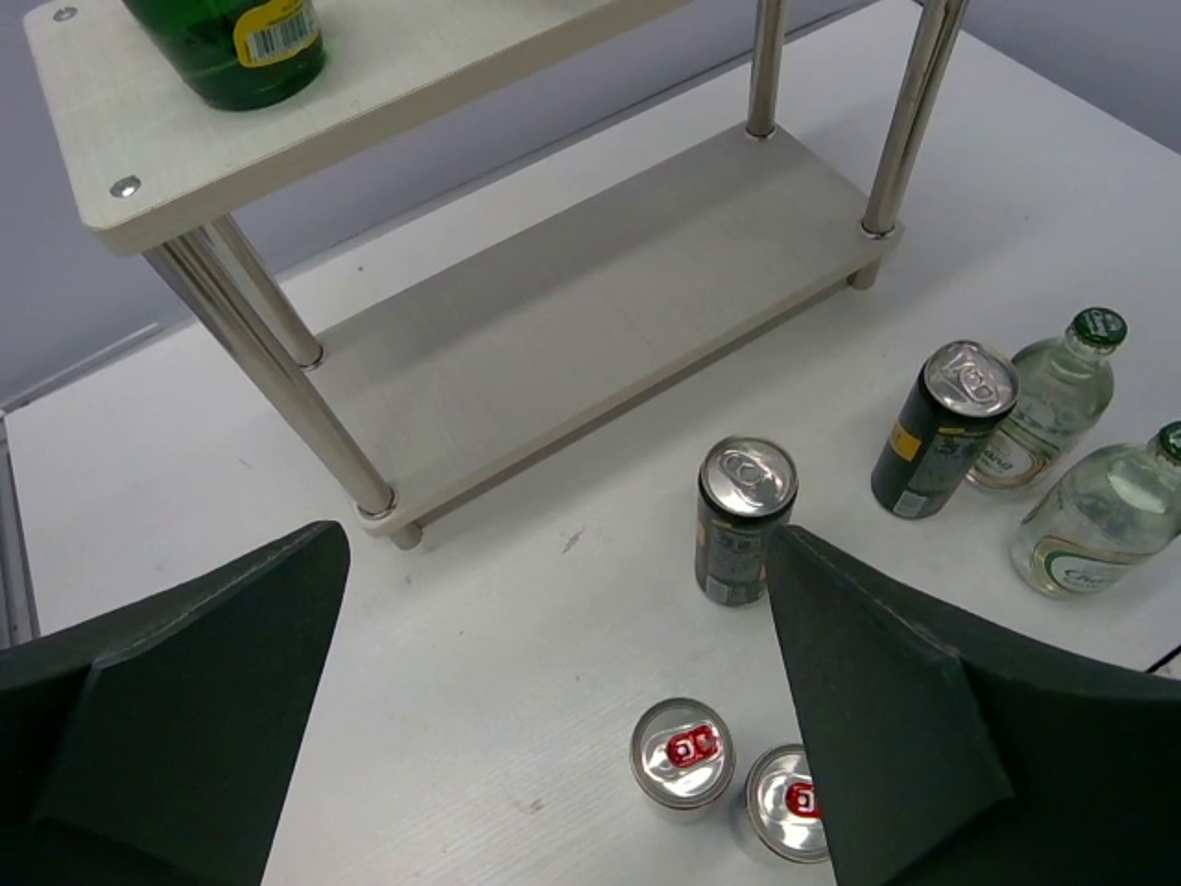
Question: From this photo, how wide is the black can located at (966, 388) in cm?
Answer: 5.4

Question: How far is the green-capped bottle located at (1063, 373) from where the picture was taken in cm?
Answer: 42.5

